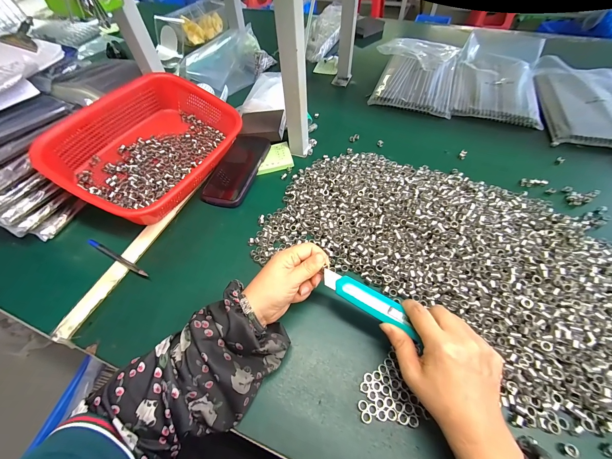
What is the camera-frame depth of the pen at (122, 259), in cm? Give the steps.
Edge pixels: (88, 240), (149, 277)
Physical span across the view ≈ 10.7 cm
Span in the image = √((149 - 88)² + (277 - 240)²) = 71 px
Focal length ≈ 260 px
Distance = focal length · physical span / span in the image = 260 · 10.7 / 71 = 39.2 cm
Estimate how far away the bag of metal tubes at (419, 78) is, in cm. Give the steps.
Edge pixels: (367, 101), (451, 115)
Physical span across the view ≈ 22.1 cm
Span in the image = √((451 - 367)² + (115 - 101)²) = 85 px
Distance = focal length · physical span / span in the image = 260 · 22.1 / 85 = 67.6 cm
